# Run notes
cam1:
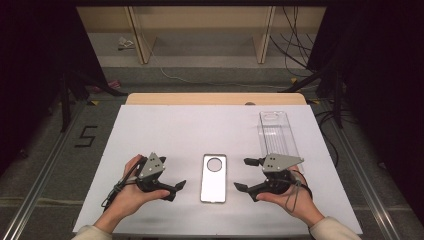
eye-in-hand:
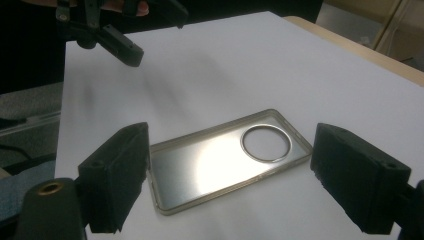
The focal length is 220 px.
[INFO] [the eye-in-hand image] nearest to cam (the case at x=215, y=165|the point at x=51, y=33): the case at x=215, y=165
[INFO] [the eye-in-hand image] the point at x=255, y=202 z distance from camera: 0.198 m
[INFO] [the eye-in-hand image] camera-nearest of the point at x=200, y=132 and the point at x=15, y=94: the point at x=200, y=132
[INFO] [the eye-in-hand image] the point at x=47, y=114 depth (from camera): 1.323 m
